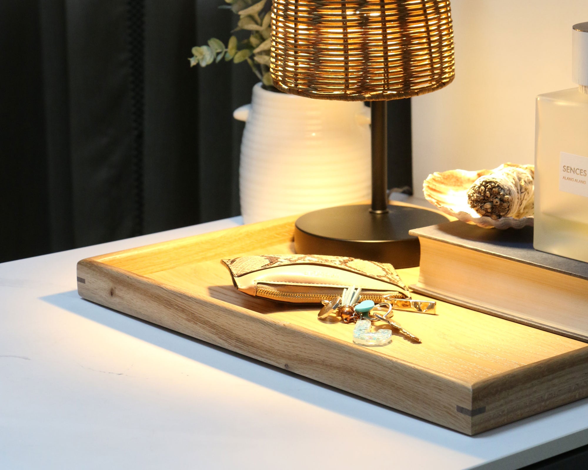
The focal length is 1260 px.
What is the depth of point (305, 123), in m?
1.112
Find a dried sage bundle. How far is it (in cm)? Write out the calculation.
Position in the image: (504, 192)
Endpoints: (468, 203), (533, 182)
Size in the image = √((533 - 468)² + (203 - 182)²) = 68 px
Real size ≈ 4.8 cm
Distance from the camera = focal length · real size / size in the image = 1260 · 4.8 / 68 = 88.9 cm
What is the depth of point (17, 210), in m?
1.353
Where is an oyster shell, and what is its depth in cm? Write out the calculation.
Position in the image: (457, 198)
Endpoints: (425, 179), (532, 224)
Size in the image = √((532 - 425)² + (224 - 179)²) = 116 px
Real size ≈ 8.9 cm
Distance from the camera = focal length · real size / size in the image = 1260 · 8.9 / 116 = 96.7 cm
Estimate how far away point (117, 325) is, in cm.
91.3
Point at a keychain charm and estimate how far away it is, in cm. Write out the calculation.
Position in the image: (371, 316)
Endpoints: (319, 311), (434, 313)
Size in the image = √((434 - 319)² + (313 - 311)²) = 115 px
Real size ≈ 7.9 cm
Distance from the camera = focal length · real size / size in the image = 1260 · 7.9 / 115 = 86.6 cm
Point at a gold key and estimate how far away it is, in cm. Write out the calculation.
Position in the image: (393, 322)
Endpoints: (375, 305), (419, 342)
Size in the image = √((419 - 375)² + (342 - 305)²) = 57 px
Real size ≈ 3.8 cm
Distance from the camera = focal length · real size / size in the image = 1260 · 3.8 / 57 = 84.0 cm
